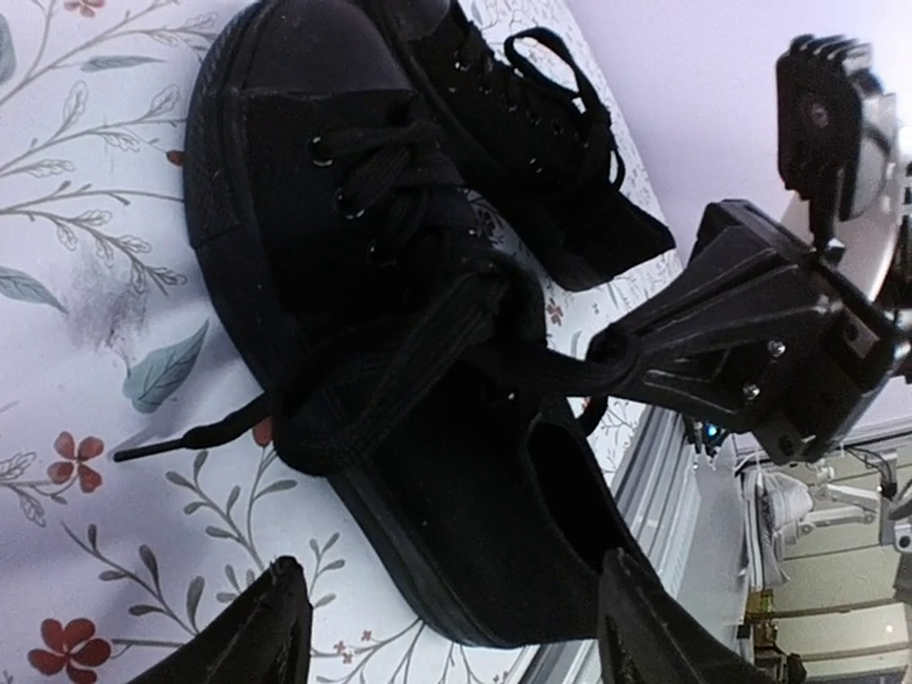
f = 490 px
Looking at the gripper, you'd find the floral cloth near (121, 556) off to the left in this shot.
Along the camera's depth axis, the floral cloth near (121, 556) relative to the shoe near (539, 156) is closer.
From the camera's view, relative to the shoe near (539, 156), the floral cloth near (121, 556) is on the left.
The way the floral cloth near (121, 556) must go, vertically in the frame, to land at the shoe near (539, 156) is up.
